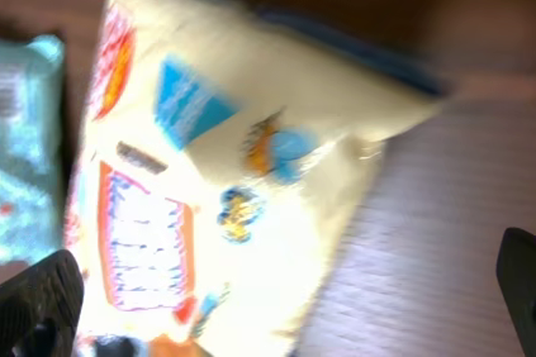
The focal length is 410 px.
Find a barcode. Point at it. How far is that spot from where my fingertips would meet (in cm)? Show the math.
Where the fingertips would meet: at (275, 278), depth ≈ 9.5 cm
Barcode: at (5, 74), depth ≈ 18.9 cm
Ahead = object depth - fingertip depth = 18.9 - 9.5 = 9.4 cm
Right of the fingertips ≈ -12.5 cm
Down from the fingertips ≈ -6.0 cm
Total distance = √(ahead² + right² + down²) = √(9.4² + (-12.5)² + (-6.0)²) = 16.8 cm
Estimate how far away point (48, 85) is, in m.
0.19
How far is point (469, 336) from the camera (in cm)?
15.4
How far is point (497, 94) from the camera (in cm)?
12.9
